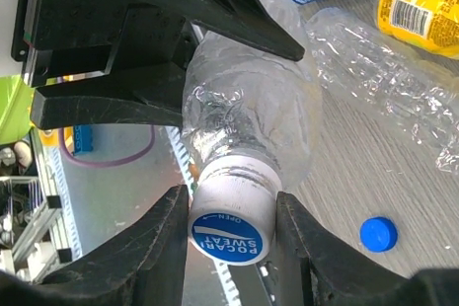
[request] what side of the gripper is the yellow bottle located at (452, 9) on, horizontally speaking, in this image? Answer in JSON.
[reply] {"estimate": "right"}
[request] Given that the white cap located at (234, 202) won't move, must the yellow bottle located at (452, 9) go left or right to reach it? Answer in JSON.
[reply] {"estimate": "left"}
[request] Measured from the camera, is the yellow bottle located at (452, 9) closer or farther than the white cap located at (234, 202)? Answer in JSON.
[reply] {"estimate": "farther"}
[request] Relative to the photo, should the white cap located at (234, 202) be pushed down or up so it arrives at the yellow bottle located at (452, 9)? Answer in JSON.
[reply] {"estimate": "up"}
